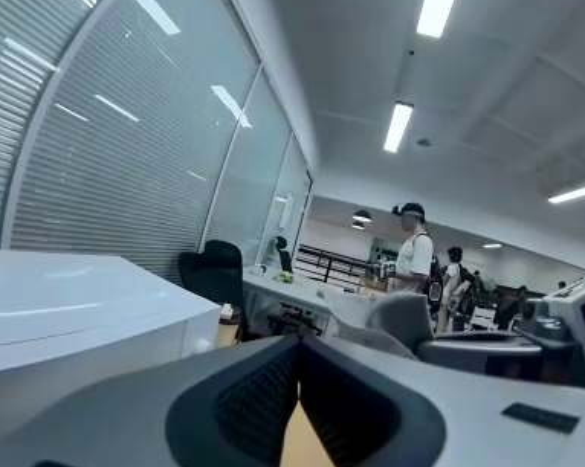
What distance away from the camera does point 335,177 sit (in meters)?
4.54

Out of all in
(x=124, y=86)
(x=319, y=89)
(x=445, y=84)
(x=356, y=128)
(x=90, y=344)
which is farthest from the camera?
(x=356, y=128)

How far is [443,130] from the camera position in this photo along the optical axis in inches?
127.92

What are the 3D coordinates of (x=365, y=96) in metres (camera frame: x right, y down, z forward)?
(1.100, -2.051, 3.056)

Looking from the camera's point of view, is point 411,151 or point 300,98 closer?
point 300,98

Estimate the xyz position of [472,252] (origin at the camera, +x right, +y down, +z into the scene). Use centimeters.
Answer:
(399.7, 44.6, 435.2)

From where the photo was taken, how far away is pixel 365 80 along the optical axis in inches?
107.54

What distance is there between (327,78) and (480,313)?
13.990 feet

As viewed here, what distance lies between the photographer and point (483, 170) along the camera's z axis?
3.75 m

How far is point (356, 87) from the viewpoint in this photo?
292.3 cm

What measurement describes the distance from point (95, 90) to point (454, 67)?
3429 millimetres

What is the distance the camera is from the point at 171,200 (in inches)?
44.86

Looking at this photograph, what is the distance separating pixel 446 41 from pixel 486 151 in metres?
2.35

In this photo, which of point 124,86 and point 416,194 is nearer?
point 124,86

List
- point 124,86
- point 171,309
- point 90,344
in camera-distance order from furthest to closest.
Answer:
point 124,86 → point 171,309 → point 90,344

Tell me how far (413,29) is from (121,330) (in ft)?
10.44

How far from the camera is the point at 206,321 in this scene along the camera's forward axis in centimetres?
34.2

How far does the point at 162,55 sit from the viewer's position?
2.539ft

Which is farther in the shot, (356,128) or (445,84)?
(356,128)

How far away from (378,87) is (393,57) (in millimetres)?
573

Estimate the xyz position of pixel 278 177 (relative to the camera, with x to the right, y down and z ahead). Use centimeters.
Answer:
(-15.7, -63.7, 257.6)

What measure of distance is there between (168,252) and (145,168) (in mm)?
497

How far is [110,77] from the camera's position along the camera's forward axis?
610 mm
